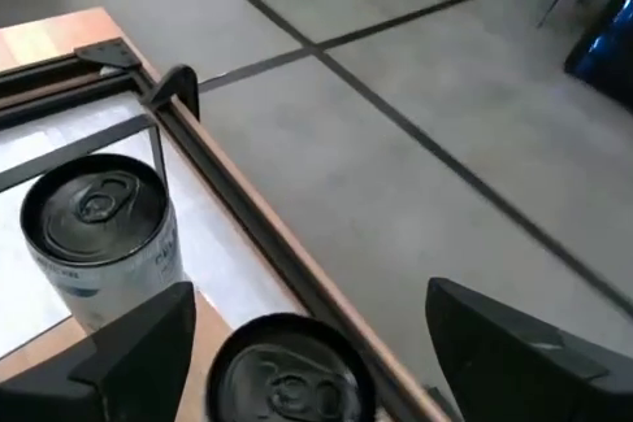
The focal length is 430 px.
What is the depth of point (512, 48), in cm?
222.6
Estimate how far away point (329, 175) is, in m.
1.553
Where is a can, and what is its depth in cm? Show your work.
Position in the image: (96, 209)
Endpoints: (41, 269), (168, 195)
Size in the image = √((168 − 41)² + (269 − 195)²) = 147 px
Real size ≈ 5.3 cm
Distance = focal length × real size / size in the image = 430 × 5.3 / 147 = 15.5 cm
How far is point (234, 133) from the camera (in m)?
1.618
